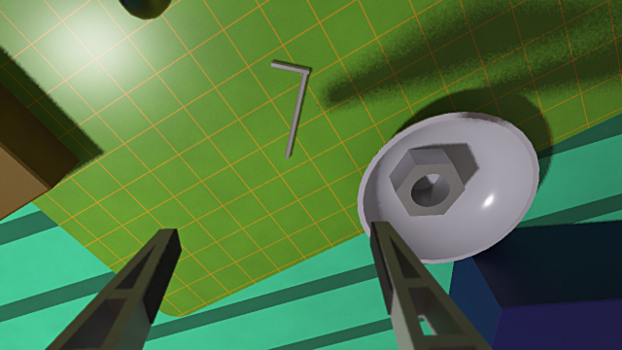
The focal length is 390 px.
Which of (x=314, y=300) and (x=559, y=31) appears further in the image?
(x=314, y=300)

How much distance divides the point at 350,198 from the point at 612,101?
0.148 m

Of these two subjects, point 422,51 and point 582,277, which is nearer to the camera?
point 422,51

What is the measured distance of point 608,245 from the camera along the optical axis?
23.2 cm

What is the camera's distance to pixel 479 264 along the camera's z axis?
0.741 ft

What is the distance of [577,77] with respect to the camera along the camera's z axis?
0.201 m

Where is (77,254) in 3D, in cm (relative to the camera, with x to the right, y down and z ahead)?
(-14.8, 5.0, 24.9)

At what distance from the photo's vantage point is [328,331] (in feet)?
0.972

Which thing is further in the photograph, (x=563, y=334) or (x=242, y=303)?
(x=242, y=303)

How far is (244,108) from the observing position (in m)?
0.203

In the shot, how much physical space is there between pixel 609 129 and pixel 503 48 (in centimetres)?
8.4

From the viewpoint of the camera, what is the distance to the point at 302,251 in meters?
0.254

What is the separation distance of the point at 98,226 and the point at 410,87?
197 millimetres

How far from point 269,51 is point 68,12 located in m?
0.091

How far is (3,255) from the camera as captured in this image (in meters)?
0.248

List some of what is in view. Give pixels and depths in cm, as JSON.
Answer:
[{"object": "hex key", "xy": [297, 102], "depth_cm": 20.0}, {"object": "box", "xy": [545, 288], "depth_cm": 20.8}, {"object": "nut", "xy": [431, 194], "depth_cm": 22.0}, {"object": "bowl", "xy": [484, 174], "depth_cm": 22.3}]

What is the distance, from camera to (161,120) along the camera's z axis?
0.205m

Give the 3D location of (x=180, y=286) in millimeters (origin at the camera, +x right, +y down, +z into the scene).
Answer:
(-88, 75, 266)
